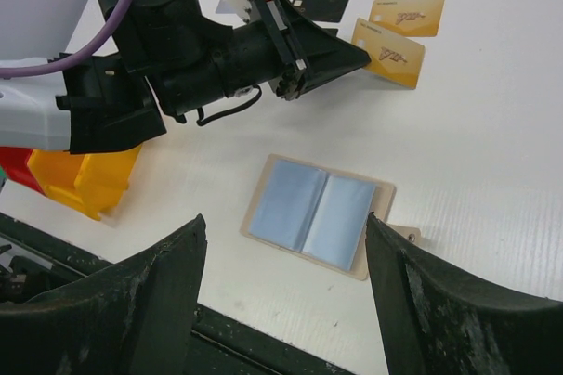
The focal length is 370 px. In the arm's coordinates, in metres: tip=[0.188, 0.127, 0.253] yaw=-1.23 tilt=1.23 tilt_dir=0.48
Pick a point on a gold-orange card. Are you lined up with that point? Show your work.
Gold-orange card: at (397, 57)
Going straight down, the gripper lands at: (388, 273)
Error right in the picture: about 0.034 m
Error up in the picture: about 0.234 m
Picture right, in the arm's axes = (cos(yaw), sin(yaw)) = (cos(-1.23), sin(-1.23)) = (0.334, -0.942)
Picture up, in the arm's axes = (-sin(yaw), cos(yaw)) = (0.942, 0.334)
Move = error right * picture right + error up * picture up = 0.034 * (0.334, -0.942) + 0.234 * (0.942, 0.334) = (0.232, 0.046) m
New position = tip + move = (0.188, 0.127) + (0.232, 0.046) = (0.420, 0.173) m
Length of the move = sqrt(0.232^2 + 0.046^2) = 0.237 m
Lined up (within 0.02 m)? 0.237 >= 0.02, so no
